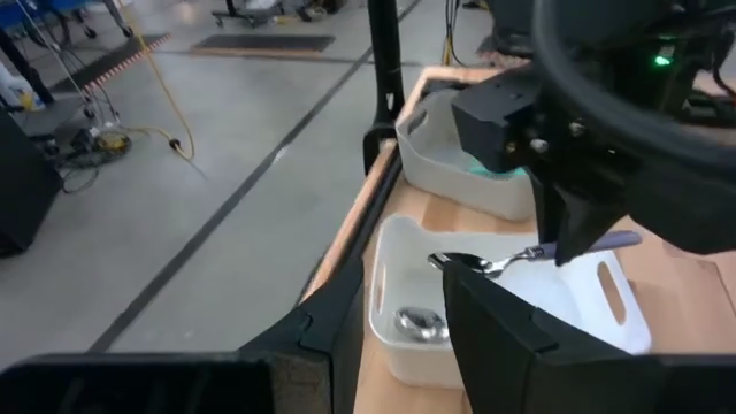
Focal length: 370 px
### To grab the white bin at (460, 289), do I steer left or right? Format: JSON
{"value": "right"}

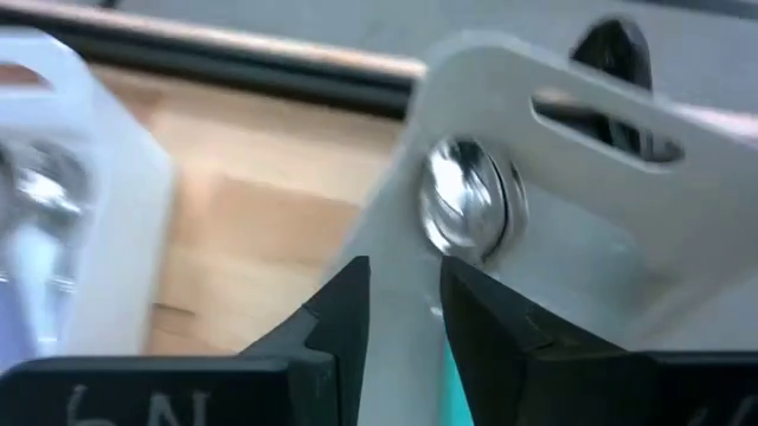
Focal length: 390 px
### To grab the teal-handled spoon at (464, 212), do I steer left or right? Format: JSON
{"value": "right"}

